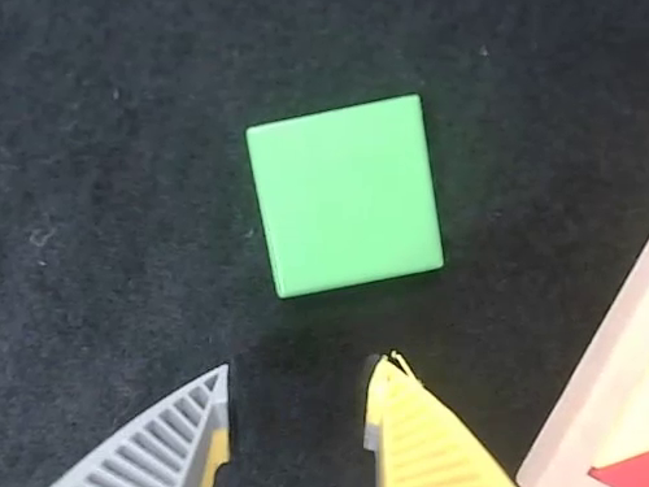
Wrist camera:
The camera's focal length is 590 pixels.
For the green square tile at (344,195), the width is 35 millimetres.
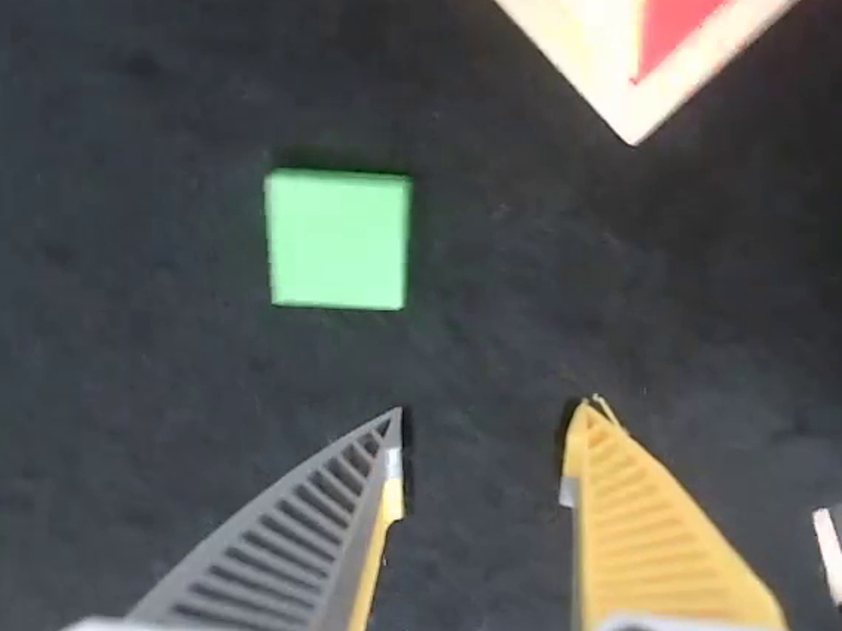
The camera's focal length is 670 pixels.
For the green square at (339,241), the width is 37 millimetres.
